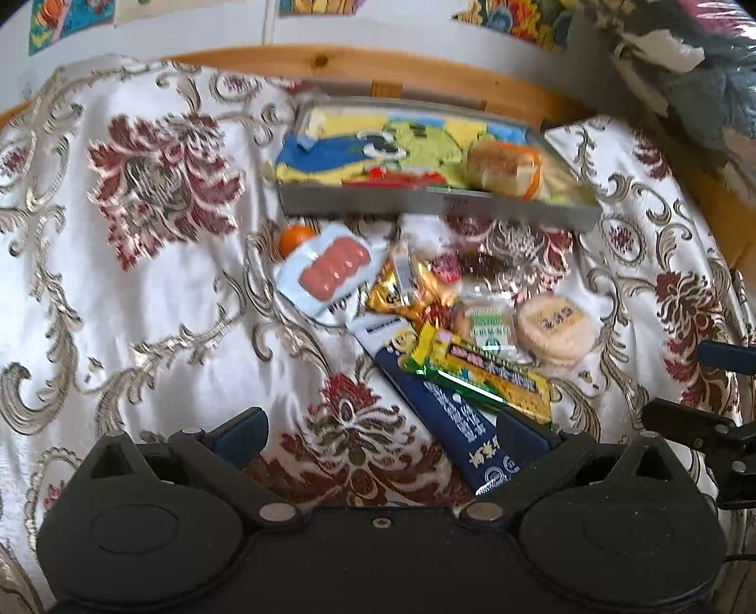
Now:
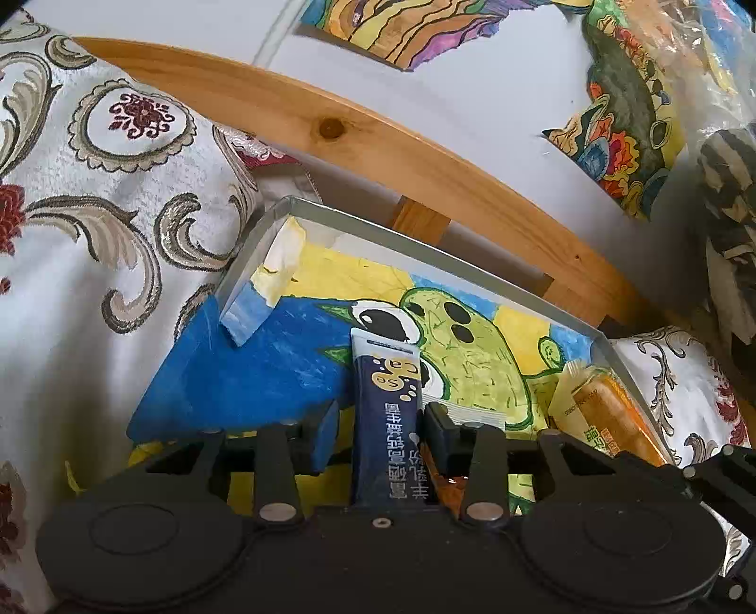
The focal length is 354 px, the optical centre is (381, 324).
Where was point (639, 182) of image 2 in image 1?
[545, 25]
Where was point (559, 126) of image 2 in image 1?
[462, 10]
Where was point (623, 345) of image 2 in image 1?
[554, 130]
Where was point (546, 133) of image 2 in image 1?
[455, 17]
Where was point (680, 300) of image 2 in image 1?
[629, 105]
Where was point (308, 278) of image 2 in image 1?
[331, 129]
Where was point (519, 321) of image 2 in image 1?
[461, 125]
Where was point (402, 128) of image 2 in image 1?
[358, 48]
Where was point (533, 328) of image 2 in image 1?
[472, 127]
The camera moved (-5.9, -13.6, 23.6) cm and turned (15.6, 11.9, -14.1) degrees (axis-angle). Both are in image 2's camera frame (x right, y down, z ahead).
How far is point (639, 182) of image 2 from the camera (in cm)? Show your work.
In image 1: (545, 25)
Lens distortion: too large to triangulate
Depth ≈ 37.5 cm
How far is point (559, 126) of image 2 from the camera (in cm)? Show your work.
In image 1: (462, 10)
Lens distortion: too large to triangulate
Depth ≈ 32.9 cm
